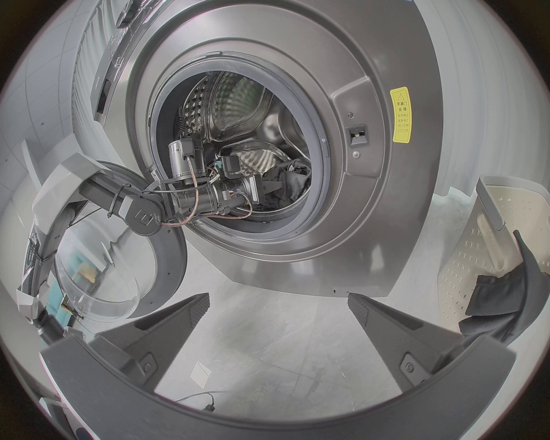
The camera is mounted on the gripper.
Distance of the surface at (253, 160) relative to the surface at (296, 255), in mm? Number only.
378
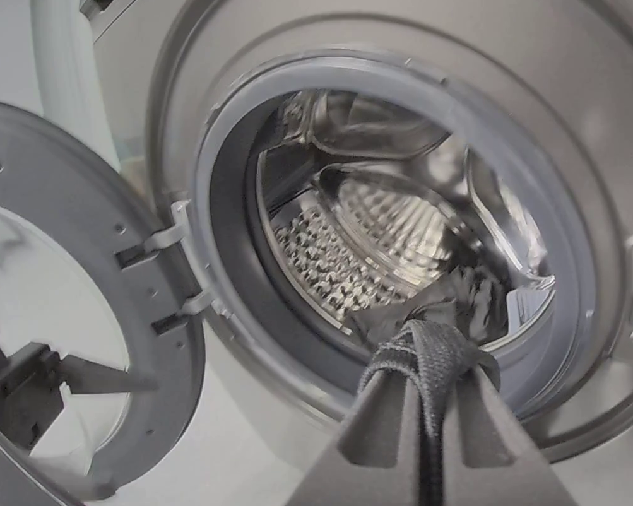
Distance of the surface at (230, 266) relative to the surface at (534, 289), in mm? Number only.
425
